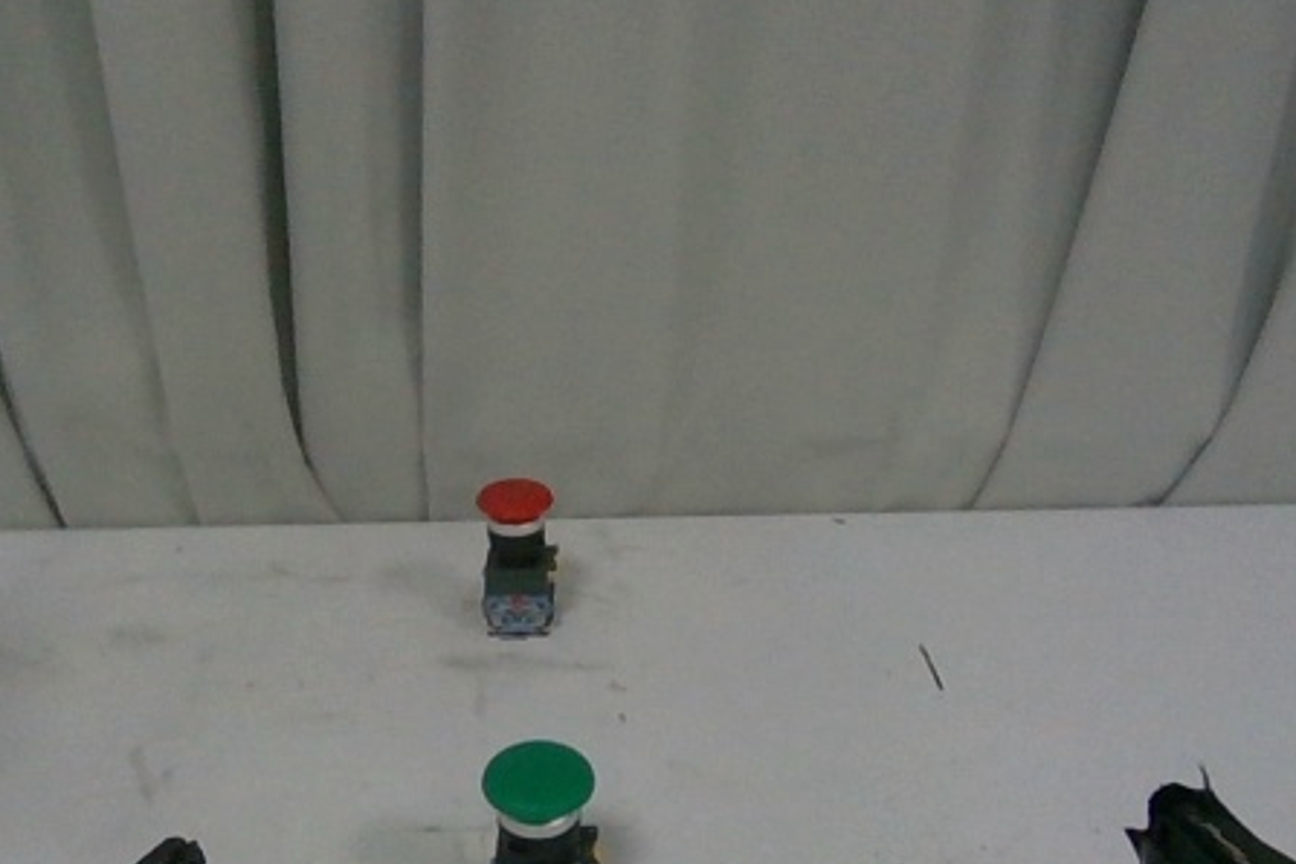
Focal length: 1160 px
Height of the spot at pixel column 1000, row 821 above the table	0 inches
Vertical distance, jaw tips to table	10 inches
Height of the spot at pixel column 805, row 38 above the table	11 inches
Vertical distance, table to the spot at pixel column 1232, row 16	11 inches
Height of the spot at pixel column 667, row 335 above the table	5 inches
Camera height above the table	13 inches
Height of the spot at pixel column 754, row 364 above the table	4 inches
